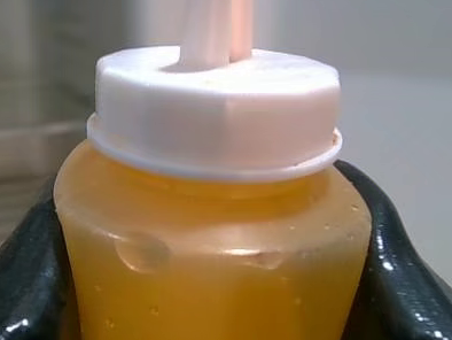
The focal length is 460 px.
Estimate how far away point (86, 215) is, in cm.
6.3
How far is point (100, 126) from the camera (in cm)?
6.6
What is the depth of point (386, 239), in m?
0.065
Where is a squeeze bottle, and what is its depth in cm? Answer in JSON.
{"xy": [212, 221], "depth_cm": 5.8}
